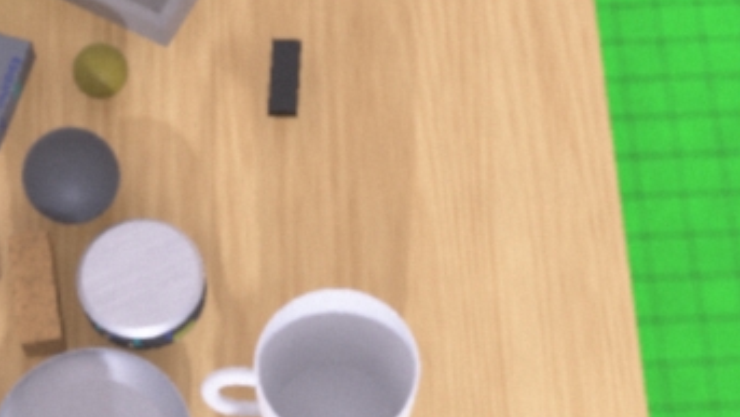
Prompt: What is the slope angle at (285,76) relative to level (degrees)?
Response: 0°

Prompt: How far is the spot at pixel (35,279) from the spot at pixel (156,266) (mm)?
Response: 81 mm

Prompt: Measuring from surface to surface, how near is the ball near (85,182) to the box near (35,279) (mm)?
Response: 7 mm

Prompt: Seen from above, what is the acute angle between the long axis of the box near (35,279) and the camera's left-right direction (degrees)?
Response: 79°

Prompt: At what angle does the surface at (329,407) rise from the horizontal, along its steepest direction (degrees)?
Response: 0°

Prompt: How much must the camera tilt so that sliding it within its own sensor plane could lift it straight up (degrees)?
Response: 65°

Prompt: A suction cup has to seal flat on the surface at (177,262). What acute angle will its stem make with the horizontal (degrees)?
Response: 90°

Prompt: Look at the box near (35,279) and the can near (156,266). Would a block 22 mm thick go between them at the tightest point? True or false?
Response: false

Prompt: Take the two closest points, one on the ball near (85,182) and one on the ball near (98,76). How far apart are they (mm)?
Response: 37 mm

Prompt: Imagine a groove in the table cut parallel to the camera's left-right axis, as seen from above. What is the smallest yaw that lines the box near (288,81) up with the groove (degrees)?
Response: 88°

